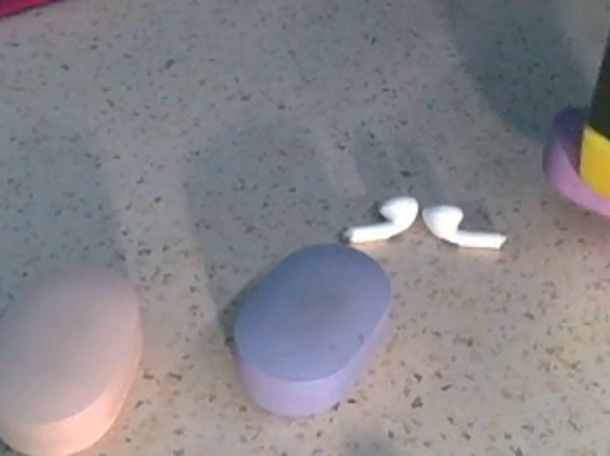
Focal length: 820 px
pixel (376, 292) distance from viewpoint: 26.4 cm.
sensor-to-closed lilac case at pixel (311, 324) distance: 25.3 cm.
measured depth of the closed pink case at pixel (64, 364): 24.1 cm.
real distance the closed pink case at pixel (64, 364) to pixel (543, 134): 23.2 cm.
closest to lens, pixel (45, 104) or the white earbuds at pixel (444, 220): The white earbuds at pixel (444, 220).
